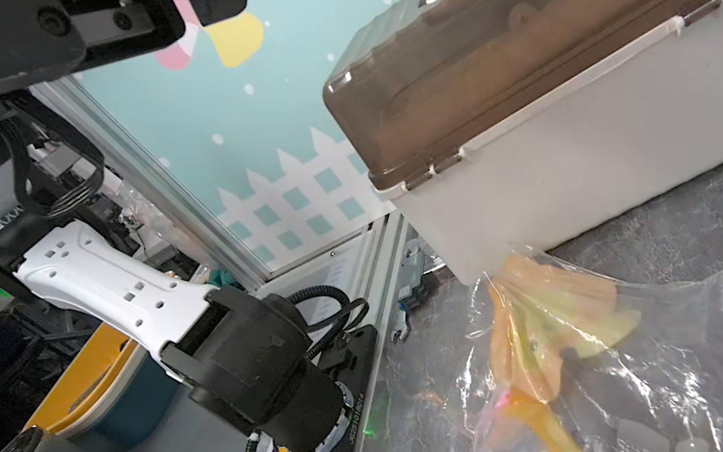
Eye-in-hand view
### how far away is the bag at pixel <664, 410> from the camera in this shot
9.5 in.

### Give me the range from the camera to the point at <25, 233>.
16.4 in.

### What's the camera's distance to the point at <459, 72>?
13.1 in.

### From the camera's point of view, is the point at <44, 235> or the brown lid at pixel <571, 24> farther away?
The point at <44, 235>.

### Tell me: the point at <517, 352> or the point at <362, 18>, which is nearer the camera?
The point at <517, 352>.

